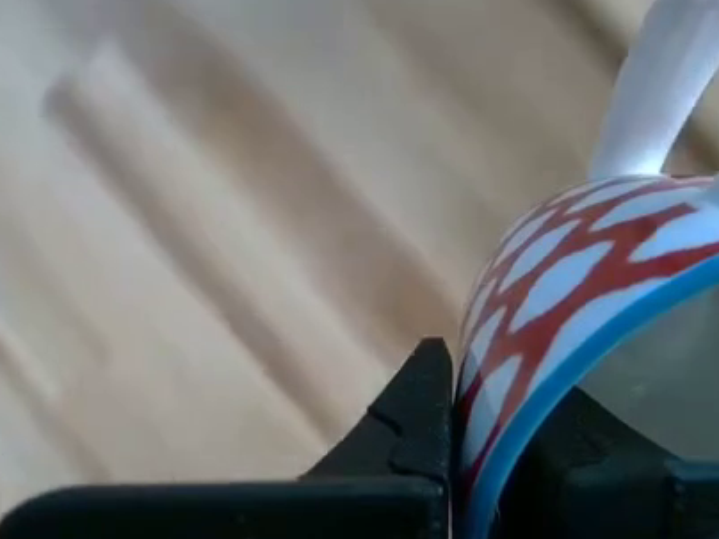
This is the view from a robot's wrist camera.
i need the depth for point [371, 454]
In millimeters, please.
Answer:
64 mm
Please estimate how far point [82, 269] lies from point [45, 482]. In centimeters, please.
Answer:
10.3 cm
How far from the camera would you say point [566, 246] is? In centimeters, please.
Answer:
8.9 cm
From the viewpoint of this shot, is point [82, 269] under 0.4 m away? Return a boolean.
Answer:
true
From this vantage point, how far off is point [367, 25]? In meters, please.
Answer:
0.267 m
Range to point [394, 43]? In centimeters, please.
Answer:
26.5 cm
